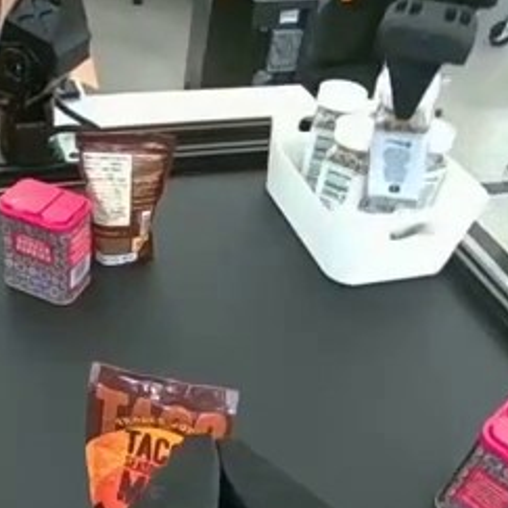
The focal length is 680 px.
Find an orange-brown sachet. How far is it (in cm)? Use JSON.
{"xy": [147, 410], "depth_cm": 36.1}
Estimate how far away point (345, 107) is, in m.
0.637
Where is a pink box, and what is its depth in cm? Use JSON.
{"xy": [47, 212], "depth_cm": 51.8}
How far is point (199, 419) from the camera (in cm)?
35.6
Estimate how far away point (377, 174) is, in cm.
57.2
